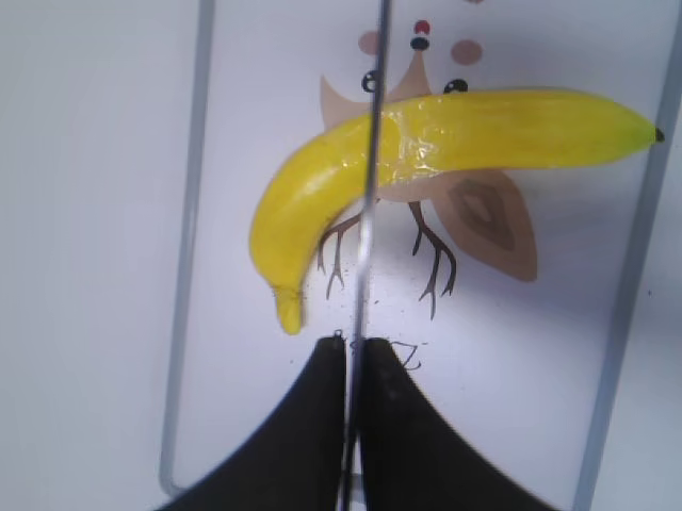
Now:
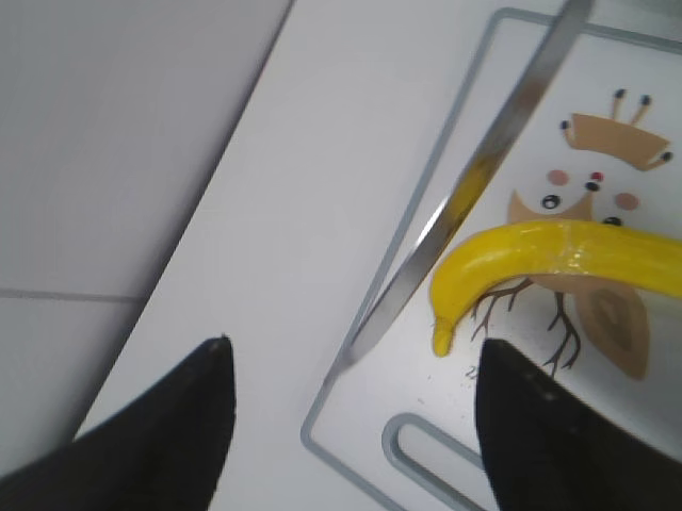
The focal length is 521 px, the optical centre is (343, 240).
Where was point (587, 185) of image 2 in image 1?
[413, 44]
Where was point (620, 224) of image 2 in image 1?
[466, 87]
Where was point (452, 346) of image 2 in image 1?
[306, 313]
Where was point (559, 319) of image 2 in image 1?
[423, 237]
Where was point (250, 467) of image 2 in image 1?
out of view
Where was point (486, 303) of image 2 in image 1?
[331, 245]
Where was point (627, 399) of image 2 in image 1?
[525, 309]
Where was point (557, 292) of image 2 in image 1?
[411, 202]
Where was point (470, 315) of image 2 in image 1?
[316, 266]
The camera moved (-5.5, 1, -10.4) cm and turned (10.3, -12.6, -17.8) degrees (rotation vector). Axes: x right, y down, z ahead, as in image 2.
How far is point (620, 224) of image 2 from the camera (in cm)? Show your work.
Match in image 1: (466, 87)
Lens distortion: small
Without the rotation = (466, 87) rotated by (-10.3, 12.6, 17.8) degrees = (618, 240)
Parallax in y = 240 - 224 = 16 px
Pixels from centre = 240 - 240 = 0 px
Depth = (focal length * move down - pixels from centre * move ahead) / parallax = (521 * 1 - 0 * (-10.4)) / 16 = (521 - 0) / 16 = 521 / 16 = 32.6 cm
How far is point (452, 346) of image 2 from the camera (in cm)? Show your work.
Match in image 1: (306, 313)
Lens distortion: small
Without the rotation = (306, 313) rotated by (-10.3, 12.6, 17.8) degrees = (384, 414)
Parallax in x = 384 - 452 = -68 px
Pixels from centre = 384 - 343 = 41 px
Depth = (focal length * move right - pixels from centre * move ahead) / parallax = (521 * (-5.5) - 41 * (-10.4)) / (-68) = (-2865.5 - (-426.4)) / (-68) = -2439.1 / (-68) = 35.9 cm
